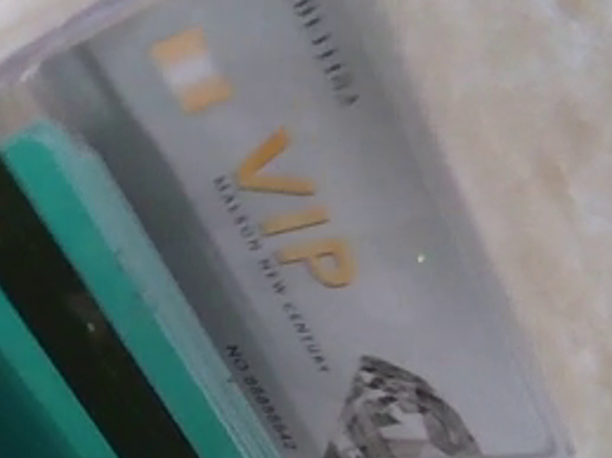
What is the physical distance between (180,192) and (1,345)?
37 mm

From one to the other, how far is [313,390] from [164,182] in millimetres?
44

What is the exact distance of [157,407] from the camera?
0.132m

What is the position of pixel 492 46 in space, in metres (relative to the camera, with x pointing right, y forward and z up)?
(0.046, 0.244, 0.045)

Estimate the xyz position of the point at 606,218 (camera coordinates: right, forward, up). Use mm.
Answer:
(84, 274, 2)

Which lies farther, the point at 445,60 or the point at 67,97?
the point at 445,60

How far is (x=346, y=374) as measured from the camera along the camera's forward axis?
155mm

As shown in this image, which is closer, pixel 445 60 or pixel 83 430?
pixel 83 430

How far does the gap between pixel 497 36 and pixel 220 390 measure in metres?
0.146

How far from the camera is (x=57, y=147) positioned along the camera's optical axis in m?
0.117

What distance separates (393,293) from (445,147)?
0.330 ft

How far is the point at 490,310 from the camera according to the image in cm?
13.8

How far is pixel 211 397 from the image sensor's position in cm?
13.1

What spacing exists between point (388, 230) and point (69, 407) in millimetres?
54

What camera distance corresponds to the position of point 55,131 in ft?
0.386

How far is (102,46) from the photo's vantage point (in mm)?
137

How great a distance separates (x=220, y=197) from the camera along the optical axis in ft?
0.473

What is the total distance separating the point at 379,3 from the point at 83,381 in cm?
12.6

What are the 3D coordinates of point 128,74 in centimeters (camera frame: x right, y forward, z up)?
(-2.6, 13.8, 2.3)

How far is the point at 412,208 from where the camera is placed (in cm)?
13.3
